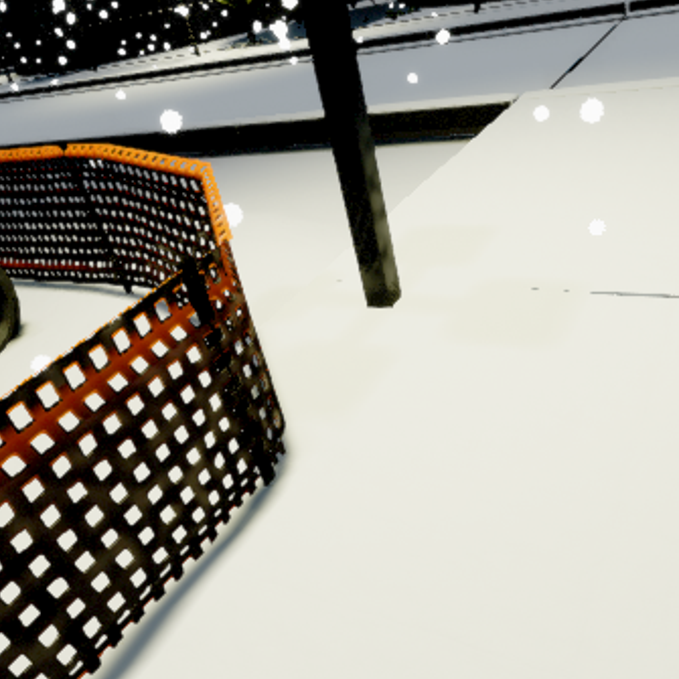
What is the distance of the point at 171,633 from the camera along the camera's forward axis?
2.38 meters

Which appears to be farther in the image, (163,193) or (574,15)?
(574,15)

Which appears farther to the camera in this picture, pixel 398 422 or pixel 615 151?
pixel 615 151

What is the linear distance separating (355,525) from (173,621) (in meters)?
0.79

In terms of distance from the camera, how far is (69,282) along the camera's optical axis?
651 cm

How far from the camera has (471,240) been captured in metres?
4.91

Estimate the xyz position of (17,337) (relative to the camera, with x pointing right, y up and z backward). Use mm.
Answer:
(-2631, -18, -5608)

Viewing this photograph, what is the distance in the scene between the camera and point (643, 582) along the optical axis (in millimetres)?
2076

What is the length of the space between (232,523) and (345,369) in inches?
48.1

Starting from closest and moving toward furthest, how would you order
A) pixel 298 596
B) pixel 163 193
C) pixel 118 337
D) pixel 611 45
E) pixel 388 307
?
pixel 298 596 < pixel 388 307 < pixel 163 193 < pixel 118 337 < pixel 611 45

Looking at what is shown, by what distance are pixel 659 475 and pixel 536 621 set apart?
0.86 m

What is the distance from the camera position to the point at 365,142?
12.5 feet

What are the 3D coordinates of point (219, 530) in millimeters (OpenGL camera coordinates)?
(-511, -838, -2795)

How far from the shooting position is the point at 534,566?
7.32 ft

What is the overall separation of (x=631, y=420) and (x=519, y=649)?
4.16 ft

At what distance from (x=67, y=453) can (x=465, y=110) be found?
7.97m

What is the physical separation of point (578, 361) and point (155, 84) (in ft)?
65.5

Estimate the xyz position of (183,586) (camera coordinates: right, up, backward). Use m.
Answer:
(-0.62, -1.00, -2.55)

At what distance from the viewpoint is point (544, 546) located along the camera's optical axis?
7.55ft

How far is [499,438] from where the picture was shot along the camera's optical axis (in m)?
2.89

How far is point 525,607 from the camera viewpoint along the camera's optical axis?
6.89 feet

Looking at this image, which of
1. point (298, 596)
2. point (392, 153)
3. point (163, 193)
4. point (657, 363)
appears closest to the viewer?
point (298, 596)

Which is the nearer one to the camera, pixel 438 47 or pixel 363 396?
pixel 363 396
